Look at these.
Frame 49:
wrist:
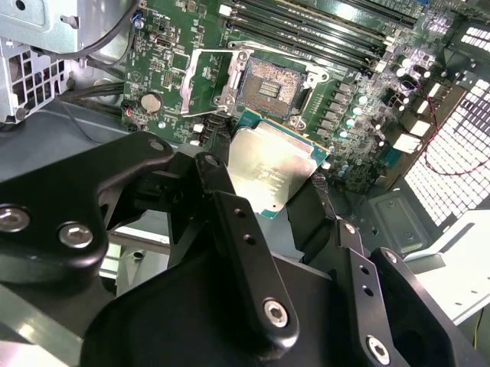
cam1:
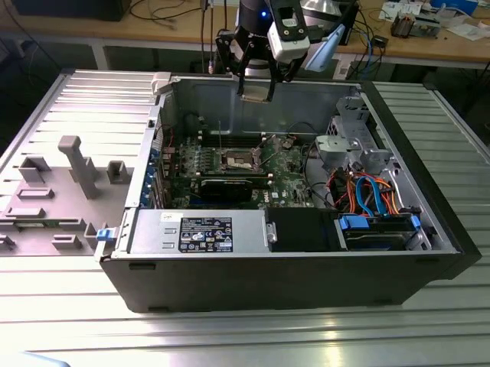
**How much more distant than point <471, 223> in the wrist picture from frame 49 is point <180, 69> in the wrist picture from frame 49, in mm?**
approximately 72 mm

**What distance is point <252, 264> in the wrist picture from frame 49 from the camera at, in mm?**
approximately 72 mm

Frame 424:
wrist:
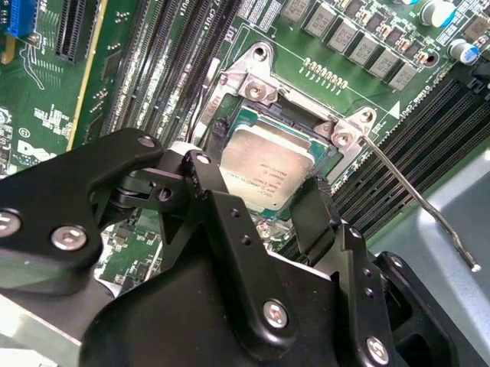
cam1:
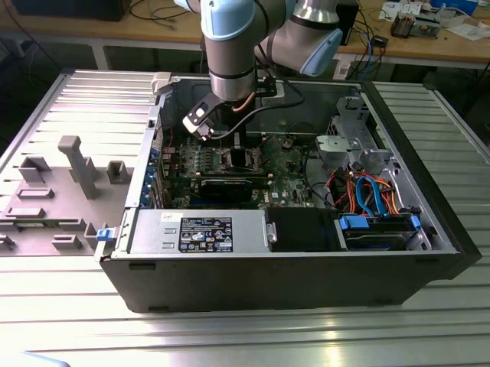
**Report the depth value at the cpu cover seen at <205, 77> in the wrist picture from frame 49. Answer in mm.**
approximately 302 mm

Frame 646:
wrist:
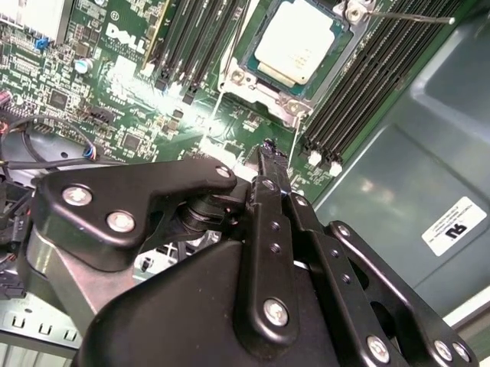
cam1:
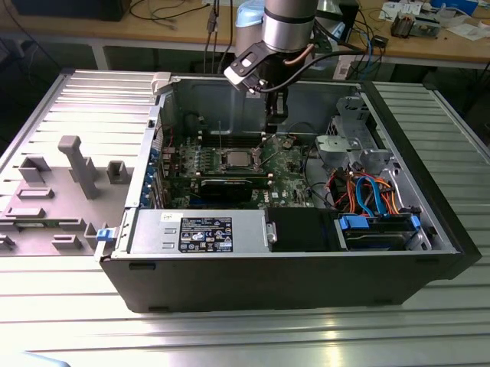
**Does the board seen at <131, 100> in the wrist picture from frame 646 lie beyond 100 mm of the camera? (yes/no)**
yes

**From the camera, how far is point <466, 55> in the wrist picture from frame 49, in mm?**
approximately 259 mm

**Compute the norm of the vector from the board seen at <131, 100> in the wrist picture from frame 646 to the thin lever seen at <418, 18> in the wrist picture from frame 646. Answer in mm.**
approximately 186 mm

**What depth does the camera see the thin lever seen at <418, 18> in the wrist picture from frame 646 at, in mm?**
approximately 151 mm

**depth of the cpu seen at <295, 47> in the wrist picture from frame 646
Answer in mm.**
approximately 198 mm

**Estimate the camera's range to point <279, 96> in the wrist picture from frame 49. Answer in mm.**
approximately 308 mm

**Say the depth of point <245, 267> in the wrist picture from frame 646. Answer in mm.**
approximately 76 mm

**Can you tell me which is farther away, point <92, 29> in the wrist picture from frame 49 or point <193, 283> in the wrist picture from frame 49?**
point <92, 29> in the wrist picture from frame 49

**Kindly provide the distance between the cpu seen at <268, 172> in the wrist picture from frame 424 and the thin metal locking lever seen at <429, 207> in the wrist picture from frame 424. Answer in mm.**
approximately 70 mm

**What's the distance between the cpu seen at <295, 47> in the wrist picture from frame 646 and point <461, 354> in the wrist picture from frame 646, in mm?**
approximately 180 mm

